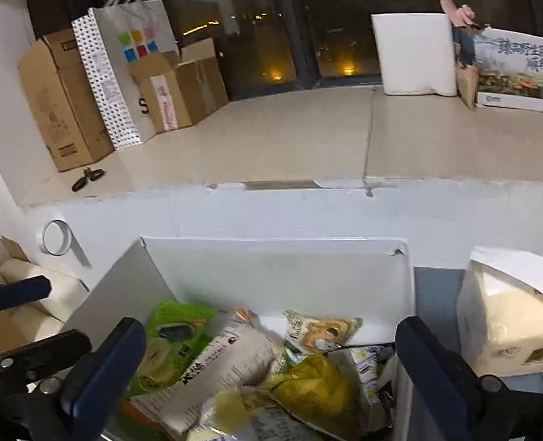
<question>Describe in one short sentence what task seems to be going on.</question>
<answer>A gripper seems to be picking packets out of a bin.</answer>
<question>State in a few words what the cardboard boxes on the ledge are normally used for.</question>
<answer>Packing and storing things</answer>
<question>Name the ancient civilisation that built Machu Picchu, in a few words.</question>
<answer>The Inca</answer>
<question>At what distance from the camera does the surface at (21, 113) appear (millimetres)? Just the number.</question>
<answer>633</answer>
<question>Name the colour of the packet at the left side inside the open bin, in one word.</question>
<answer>Green</answer>
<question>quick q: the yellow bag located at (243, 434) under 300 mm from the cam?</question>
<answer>yes</answer>
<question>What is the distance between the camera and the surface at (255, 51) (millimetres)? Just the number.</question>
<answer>780</answer>
